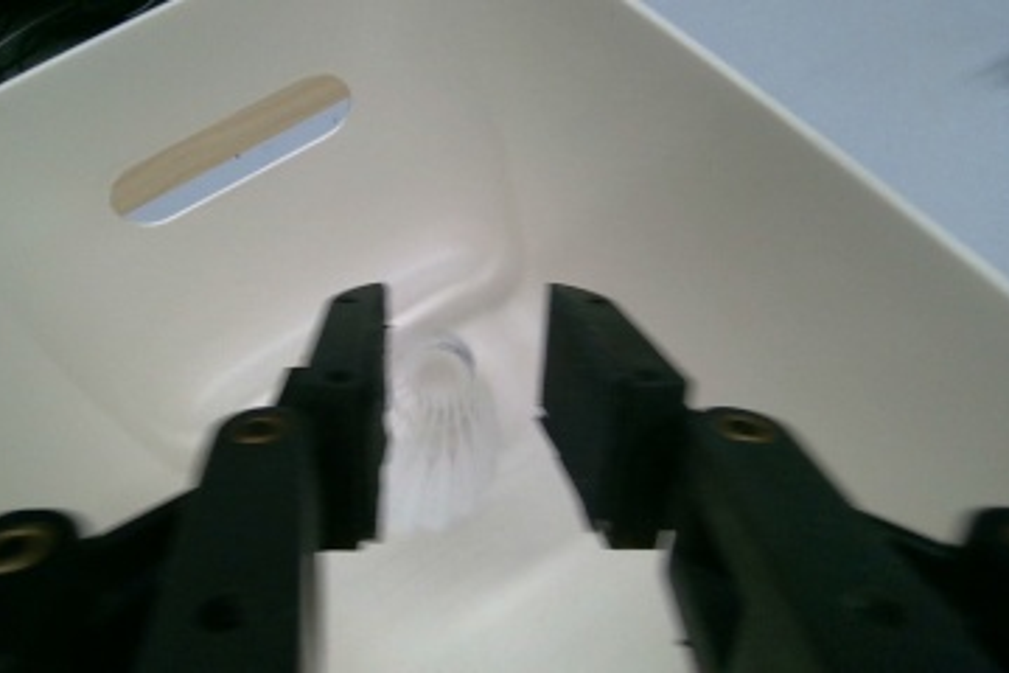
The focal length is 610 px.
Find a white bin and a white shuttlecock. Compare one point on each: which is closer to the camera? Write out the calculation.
White bin: pixel (556, 152), depth ≈ 19.3 cm
White shuttlecock: pixel (444, 433), depth ≈ 24.3 cm
Depths: 19.3 < 24.3
Answer: white bin
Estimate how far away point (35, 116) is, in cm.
15.6
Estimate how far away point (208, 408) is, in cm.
24.8
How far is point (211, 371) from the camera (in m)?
0.24
